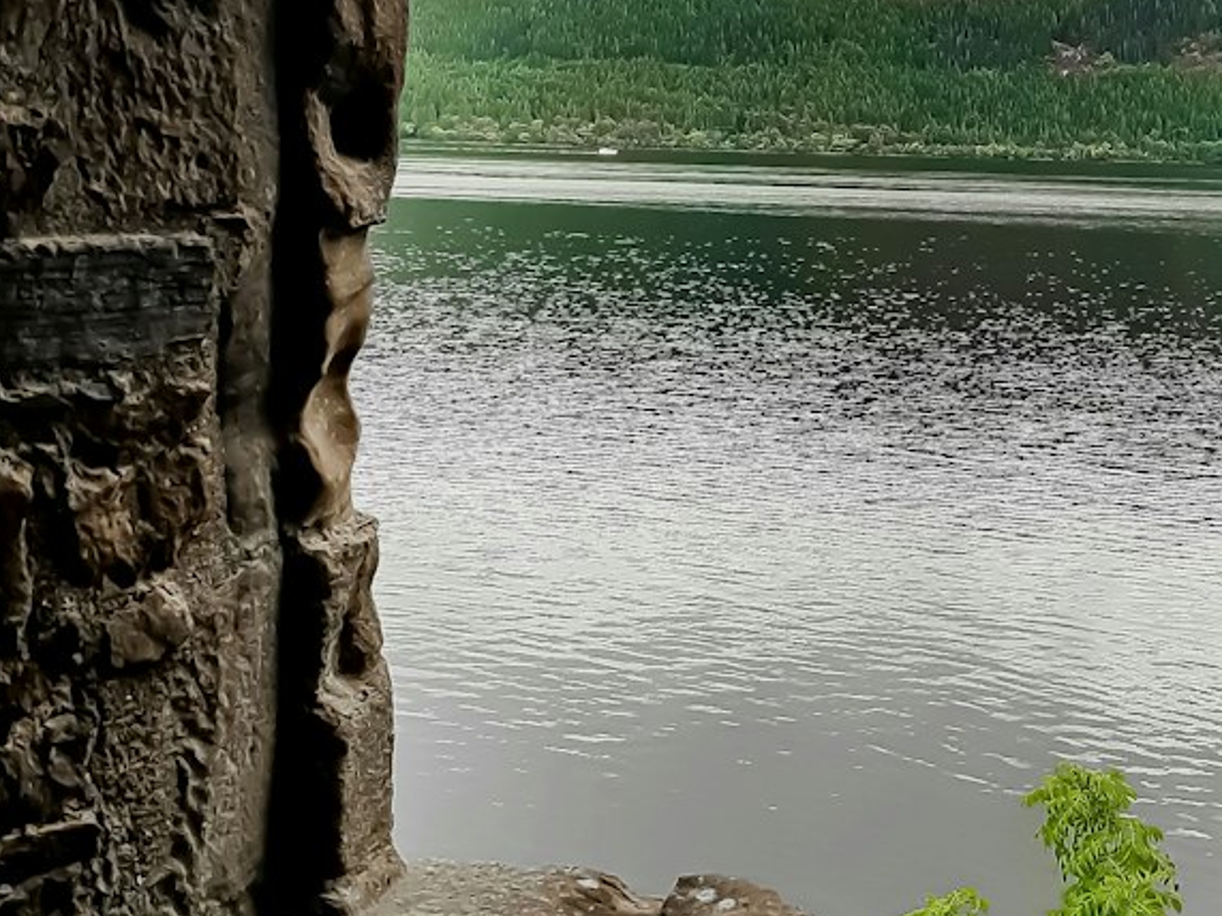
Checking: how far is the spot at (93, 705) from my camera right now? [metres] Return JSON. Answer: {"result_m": 2.40}
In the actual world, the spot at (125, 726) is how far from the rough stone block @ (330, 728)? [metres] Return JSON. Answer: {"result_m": 0.20}
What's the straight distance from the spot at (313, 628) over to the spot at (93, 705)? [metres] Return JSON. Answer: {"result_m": 0.21}
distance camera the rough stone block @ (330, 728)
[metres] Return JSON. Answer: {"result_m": 2.54}
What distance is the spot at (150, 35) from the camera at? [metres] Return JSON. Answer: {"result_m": 2.43}
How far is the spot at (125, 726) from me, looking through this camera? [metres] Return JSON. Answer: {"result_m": 2.42}
